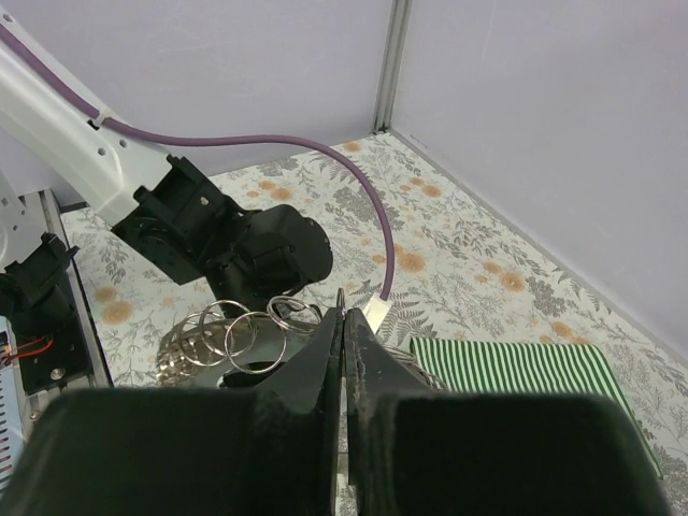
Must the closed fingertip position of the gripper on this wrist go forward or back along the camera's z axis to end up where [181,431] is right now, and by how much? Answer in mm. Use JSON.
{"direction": "back", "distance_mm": 117}

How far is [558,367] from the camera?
1.920 feet

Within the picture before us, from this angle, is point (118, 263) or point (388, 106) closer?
point (118, 263)

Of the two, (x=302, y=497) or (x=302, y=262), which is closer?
(x=302, y=497)

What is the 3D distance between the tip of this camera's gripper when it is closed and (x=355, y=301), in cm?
49.0

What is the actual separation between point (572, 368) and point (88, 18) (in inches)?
33.89

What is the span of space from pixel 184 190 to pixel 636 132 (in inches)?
24.42

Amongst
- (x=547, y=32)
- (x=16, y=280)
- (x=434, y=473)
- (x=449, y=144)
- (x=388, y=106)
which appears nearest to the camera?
(x=434, y=473)

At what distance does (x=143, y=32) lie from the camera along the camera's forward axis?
2.161 ft

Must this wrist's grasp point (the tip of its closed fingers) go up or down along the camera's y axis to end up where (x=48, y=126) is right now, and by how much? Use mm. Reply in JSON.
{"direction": "up", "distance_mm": 111}

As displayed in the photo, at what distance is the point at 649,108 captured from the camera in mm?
575

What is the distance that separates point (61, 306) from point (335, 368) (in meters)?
0.561

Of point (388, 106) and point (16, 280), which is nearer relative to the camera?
point (16, 280)

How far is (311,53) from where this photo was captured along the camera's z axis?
2.752 feet

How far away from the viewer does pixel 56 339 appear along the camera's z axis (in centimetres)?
52.6

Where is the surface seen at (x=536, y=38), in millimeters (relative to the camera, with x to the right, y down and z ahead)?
(305, -362, 671)

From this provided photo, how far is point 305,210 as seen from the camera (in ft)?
2.536

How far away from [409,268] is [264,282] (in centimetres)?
38.7

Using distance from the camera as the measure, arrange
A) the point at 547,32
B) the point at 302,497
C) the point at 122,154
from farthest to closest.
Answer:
the point at 547,32 → the point at 122,154 → the point at 302,497

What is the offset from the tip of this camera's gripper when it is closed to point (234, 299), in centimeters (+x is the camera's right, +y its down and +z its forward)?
(-9.5, 1.2, 20.6)

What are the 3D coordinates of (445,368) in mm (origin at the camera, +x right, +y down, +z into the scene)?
(130, 140, 561)

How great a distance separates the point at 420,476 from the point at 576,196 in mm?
789

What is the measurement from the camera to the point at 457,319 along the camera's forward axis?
0.634m

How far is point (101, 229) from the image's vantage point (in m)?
0.683

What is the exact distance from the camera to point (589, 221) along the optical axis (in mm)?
704

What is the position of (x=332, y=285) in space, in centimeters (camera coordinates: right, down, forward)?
(-2.3, 3.5, 65.6)

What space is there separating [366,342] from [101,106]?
0.989 ft
